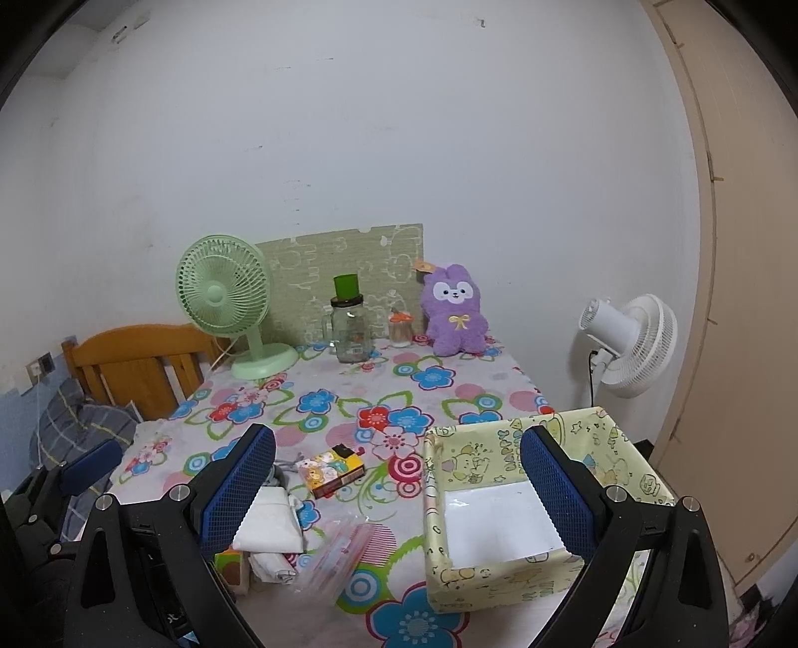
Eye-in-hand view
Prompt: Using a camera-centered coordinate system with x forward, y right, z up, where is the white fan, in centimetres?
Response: (60.4, 60.5, 1.5)

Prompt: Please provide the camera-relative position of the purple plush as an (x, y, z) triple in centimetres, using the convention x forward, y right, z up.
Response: (66.6, 11.8, 9.6)

